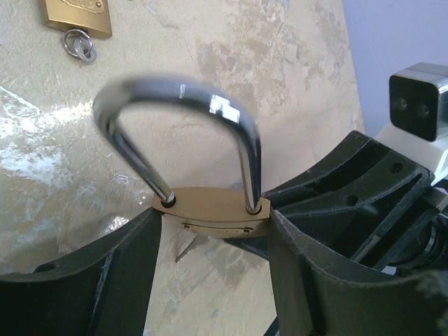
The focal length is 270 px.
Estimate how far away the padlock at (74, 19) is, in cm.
15.4
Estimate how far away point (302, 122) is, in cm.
36.3
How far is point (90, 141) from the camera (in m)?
0.170
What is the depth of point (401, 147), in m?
0.192
